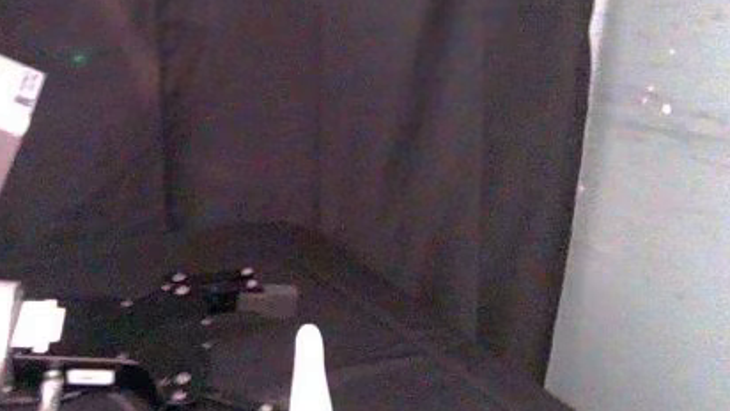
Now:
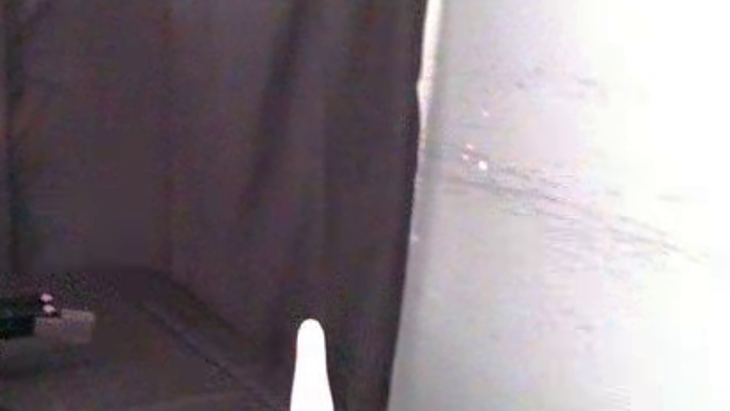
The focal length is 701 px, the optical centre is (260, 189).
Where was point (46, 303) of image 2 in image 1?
[249, 278]
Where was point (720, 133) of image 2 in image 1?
out of view
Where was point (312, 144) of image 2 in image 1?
[469, 91]
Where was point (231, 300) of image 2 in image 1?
[382, 255]
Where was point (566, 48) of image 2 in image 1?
out of view
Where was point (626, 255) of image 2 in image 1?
out of view
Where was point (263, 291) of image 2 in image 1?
[415, 246]
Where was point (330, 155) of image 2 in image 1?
[488, 102]
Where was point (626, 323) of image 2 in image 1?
out of view
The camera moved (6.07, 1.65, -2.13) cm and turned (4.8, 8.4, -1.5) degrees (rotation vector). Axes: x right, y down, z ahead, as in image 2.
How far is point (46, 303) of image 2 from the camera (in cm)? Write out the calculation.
Match in image 1: (249, 278)
Lens distortion: small
With the camera's turn undone = (249, 278) rotated by (-4.8, -8.4, 1.5) degrees = (141, 338)
Disparity in x = 141 − 46 = 95 px
Pixels from centre = 141 − 260 = -119 px
Depth = (focal length × move right − pixels from centre × move ahead) ÷ disparity = (701 × 6.07 − (-119) × (-2.13)) ÷ 95 = (4255.07 − 253.47) ÷ 95 = 4001.6 ÷ 95 = 42.1 cm
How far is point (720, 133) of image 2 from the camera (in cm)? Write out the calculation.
Match in image 1: out of view, so can't triangulate
Depth by eye ≈ 61.4 cm
